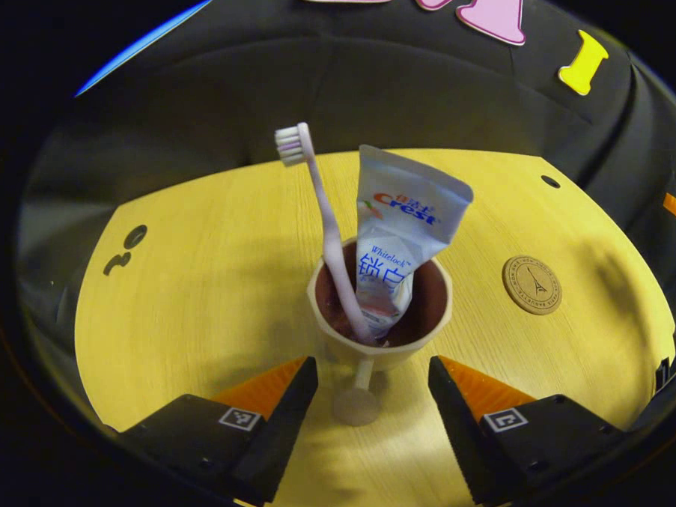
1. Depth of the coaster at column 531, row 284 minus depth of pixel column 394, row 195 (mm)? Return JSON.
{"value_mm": 110}
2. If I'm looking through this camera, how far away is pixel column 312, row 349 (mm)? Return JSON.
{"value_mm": 183}
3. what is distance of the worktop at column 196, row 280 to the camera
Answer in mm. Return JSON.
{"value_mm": 226}
